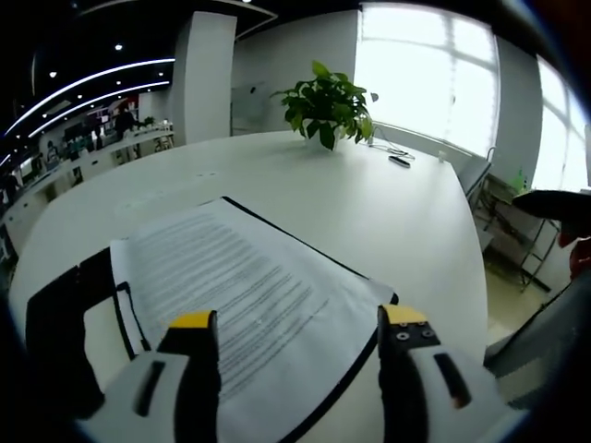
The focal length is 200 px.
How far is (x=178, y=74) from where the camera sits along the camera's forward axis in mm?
1746

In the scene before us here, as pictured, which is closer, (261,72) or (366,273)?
(366,273)

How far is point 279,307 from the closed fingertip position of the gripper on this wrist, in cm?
4.1

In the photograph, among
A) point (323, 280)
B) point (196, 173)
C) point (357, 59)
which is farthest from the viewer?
point (357, 59)

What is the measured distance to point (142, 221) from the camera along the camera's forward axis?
251mm

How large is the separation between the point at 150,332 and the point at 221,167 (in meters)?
0.462

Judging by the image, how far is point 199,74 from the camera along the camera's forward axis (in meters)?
1.792

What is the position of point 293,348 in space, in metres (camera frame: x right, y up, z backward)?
(-0.003, -0.092, -0.119)

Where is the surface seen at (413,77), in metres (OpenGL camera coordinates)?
(1.279, 1.587, -1.418)

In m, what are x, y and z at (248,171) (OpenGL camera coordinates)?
(-0.123, 0.127, -0.470)

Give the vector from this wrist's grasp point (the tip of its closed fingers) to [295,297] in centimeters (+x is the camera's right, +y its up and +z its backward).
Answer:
(-0.6, -0.8, -4.4)

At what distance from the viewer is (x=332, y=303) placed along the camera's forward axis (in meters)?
0.156

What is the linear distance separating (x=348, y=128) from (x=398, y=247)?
2.035 feet

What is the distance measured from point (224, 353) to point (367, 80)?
8.496ft

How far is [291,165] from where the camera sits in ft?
1.740

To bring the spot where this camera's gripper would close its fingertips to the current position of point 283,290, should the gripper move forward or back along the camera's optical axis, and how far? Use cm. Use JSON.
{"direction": "forward", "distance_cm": 5.0}

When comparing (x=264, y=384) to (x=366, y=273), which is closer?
(x=264, y=384)

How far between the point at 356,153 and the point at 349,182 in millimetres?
411

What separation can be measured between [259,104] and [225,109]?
599 millimetres

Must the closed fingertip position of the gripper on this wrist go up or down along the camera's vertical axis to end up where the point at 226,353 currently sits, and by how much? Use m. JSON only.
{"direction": "down", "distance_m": 0.038}

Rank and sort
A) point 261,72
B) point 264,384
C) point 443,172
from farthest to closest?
point 261,72
point 443,172
point 264,384

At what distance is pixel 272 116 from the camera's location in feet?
8.880

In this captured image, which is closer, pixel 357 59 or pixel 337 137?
pixel 337 137

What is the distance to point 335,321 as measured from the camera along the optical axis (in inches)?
5.50

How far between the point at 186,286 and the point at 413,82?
247.3 centimetres

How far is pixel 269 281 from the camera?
17.2 centimetres

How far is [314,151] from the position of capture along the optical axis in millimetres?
708
